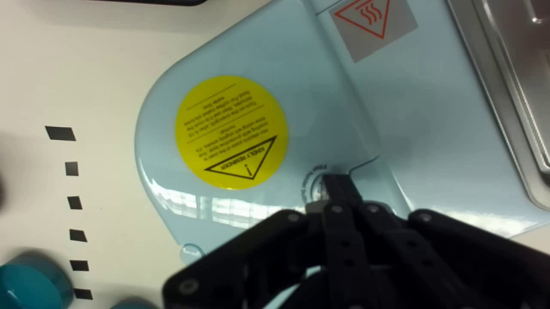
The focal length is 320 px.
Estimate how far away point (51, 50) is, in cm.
38.1
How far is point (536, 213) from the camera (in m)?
0.172
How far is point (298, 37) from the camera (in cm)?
16.0
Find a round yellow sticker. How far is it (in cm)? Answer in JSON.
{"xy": [232, 132], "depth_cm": 18.1}
